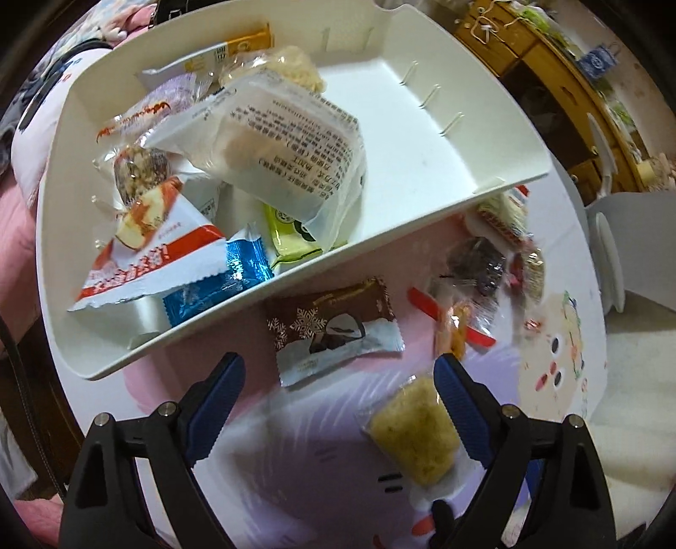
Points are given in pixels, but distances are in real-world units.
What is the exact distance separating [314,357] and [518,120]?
0.224 metres

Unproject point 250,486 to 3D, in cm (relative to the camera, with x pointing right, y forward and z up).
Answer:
(-6.2, 13.9, -14.4)

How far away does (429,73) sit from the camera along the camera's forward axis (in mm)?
171

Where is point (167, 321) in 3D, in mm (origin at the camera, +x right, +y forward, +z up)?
(-106, 138, -22)

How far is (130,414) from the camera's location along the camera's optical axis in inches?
5.05

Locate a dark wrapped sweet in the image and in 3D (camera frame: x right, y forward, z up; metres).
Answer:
(480, 264), at (0.106, 0.172, 0.016)

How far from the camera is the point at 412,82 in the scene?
194mm

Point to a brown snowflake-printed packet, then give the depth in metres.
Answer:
(338,330), 0.158 metres

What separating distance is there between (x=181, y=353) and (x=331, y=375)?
0.327 ft

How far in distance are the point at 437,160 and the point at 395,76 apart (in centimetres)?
11.5

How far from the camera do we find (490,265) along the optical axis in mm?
173

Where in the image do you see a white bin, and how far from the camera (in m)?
[427,127], 0.198 m

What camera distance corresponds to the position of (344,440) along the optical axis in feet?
0.512

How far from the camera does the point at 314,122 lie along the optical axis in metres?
0.119

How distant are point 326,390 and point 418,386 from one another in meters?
0.059

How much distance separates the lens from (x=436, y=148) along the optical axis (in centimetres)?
19.6

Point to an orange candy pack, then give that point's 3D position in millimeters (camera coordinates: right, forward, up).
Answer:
(454,333), at (85, 173, -34)

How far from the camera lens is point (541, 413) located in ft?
0.639

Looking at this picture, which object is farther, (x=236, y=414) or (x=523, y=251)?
(x=523, y=251)

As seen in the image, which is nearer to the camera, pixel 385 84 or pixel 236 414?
pixel 236 414
